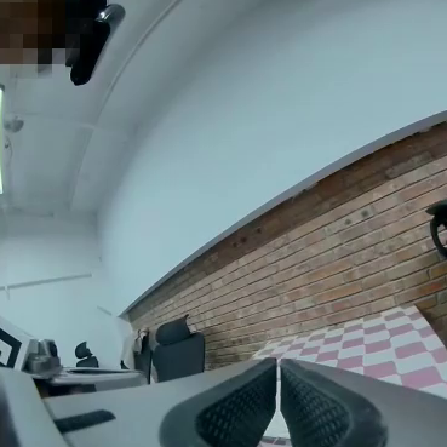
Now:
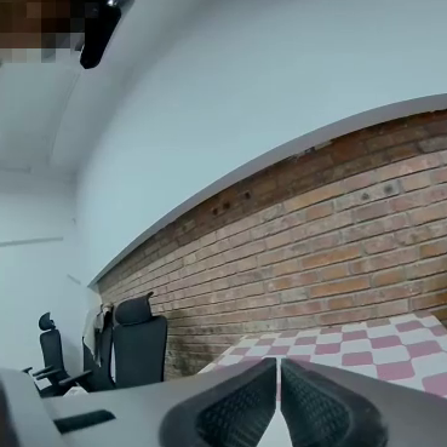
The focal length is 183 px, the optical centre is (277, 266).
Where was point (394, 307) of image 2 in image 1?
[383, 303]
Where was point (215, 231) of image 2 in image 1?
[236, 261]
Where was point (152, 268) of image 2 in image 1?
[183, 295]
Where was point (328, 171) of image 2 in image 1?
[318, 205]
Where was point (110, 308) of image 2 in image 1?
[147, 332]
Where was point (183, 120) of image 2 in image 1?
[199, 173]
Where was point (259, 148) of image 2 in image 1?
[264, 196]
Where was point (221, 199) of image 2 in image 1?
[238, 235]
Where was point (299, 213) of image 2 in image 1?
[300, 240]
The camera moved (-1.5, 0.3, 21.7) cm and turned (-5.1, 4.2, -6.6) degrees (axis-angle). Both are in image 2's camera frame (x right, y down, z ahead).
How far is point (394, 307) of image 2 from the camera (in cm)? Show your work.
Match in image 1: (383, 303)
Lens distortion: too large to triangulate
Depth by eye ≈ 58.7 cm
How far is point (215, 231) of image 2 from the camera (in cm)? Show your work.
Match in image 1: (236, 261)
Lens distortion: small
Without the rotation = (236, 261) rotated by (5.1, -4.2, 6.6) degrees = (223, 239)
Shift in x = 223 − 215 = 8 px, too small to triangulate
Depth by eye ≈ 85.7 cm
